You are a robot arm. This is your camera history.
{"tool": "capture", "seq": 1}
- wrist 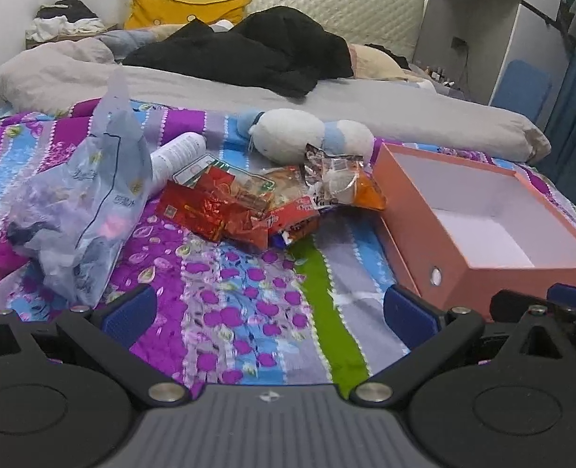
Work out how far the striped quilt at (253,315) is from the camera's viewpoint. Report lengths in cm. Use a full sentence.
The range from the camera to the striped quilt at (253,315) is 37.2cm.
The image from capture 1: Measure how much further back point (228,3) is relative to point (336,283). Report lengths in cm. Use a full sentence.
Relative to the camera, point (228,3) is deeper than point (336,283) by 110.0cm.
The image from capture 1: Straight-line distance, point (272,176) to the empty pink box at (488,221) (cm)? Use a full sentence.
From point (272,176) to the empty pink box at (488,221) it is 46.8cm.
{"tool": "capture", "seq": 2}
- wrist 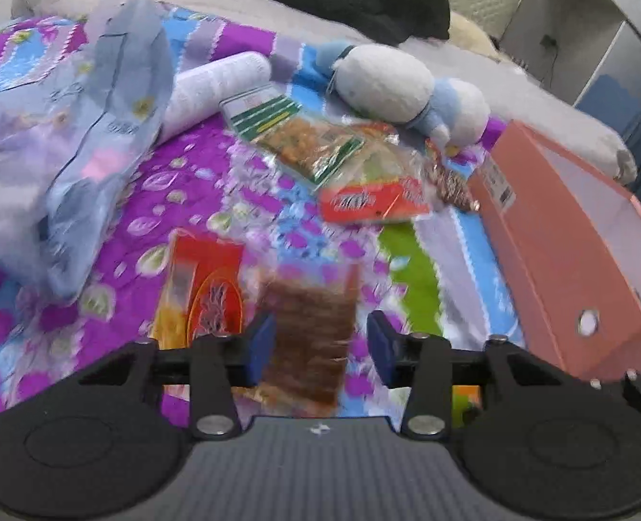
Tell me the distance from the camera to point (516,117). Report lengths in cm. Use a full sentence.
The depth at point (516,117) is 61.8cm.
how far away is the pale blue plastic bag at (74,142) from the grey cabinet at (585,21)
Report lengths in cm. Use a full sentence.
Measured point to point, the grey cabinet at (585,21) and the pale blue plastic bag at (74,142) are 249.2cm apart.
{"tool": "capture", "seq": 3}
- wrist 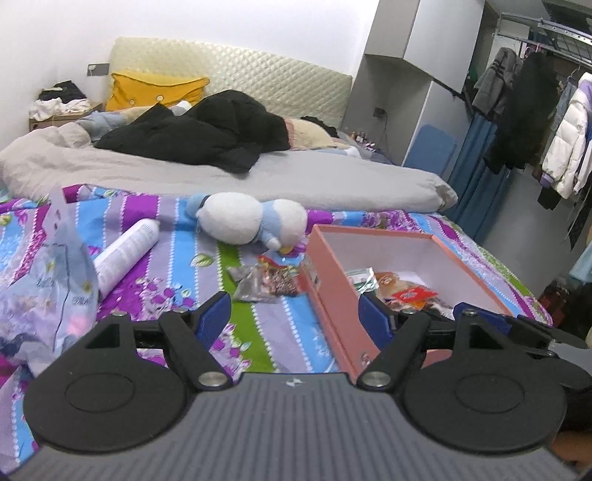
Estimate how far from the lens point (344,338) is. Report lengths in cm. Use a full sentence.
The camera sees point (344,338) at a depth of 38.7cm.
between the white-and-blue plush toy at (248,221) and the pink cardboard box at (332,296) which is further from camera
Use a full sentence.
Of the white-and-blue plush toy at (248,221) and the pink cardboard box at (332,296), the one farther from the camera is the white-and-blue plush toy.
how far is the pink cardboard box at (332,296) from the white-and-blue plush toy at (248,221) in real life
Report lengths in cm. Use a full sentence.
Measured point to point, the white-and-blue plush toy at (248,221) and the pink cardboard box at (332,296) are 22.3cm apart.
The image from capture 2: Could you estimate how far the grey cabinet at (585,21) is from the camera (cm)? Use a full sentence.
Looking through the camera, the grey cabinet at (585,21) is about 132.9cm away.
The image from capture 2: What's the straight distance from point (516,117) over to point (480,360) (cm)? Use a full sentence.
The distance from point (516,117) to point (480,360) is 71.6cm.
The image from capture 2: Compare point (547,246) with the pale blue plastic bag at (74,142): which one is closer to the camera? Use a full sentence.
Measured from the camera, the closer of point (547,246) and the pale blue plastic bag at (74,142) is the pale blue plastic bag at (74,142).
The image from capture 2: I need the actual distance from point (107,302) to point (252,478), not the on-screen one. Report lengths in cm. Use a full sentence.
The straight-line distance between point (107,302) and point (252,478) is 17.9cm.
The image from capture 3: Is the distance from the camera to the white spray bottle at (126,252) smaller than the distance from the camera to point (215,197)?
Yes.
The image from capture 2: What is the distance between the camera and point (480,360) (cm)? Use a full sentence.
Measured from the camera, point (480,360) is 9.0cm away.
